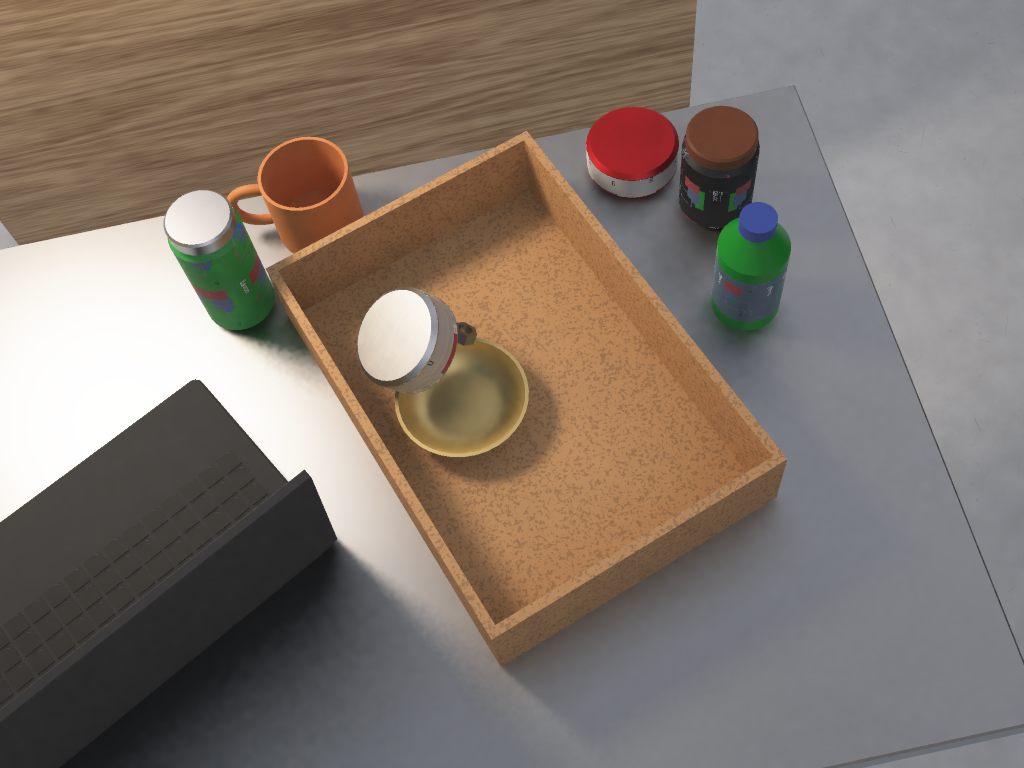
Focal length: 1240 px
(1) depth from camera for the can at column 632, row 152
Report lengths in millimetres. Roughly is fine. Digits only.
Solution: 1129
(2) What's the z-distance of the laptop at column 123, row 554 from the camera (millimetres)? Roughly is fine. Digits only.
Solution: 1010
(3) What's the z-distance of the bottle at column 750, row 268 from the camera (millimetres)? Roughly is fine. Digits only.
Solution: 994
(4) So how far away from us is the spot at column 550, row 618 in this picture (millimetres)? Roughly is fine. Digits only.
Solution: 926
(5) Need the camera-distance difference: the spot at column 466, row 142 minus the spot at column 544, row 358. Report lengths in millimetres. Roughly is fine. Digits only.
Solution: 650
(6) Along the viewing direction, how far away is the spot at column 609, row 268 (millimetres)? Roughly is fine. Digits only.
Solution: 1062
(7) Does the spot at column 347, row 167 sit beyond the 3000mm mark from the camera?
Solution: nope
(8) Is the camera closer to the spot at column 582, row 354 than to the spot at column 1002, row 466?
Solution: yep
